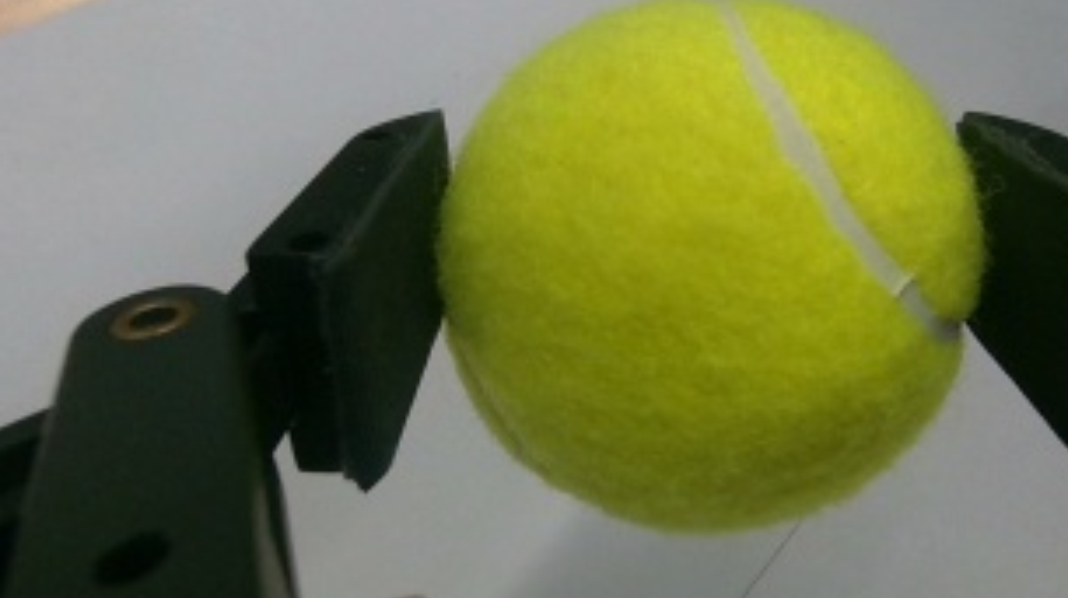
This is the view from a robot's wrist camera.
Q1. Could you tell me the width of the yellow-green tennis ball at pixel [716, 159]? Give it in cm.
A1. About 6.7cm.

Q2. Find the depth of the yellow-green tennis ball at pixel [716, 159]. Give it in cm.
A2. About 8.1cm.

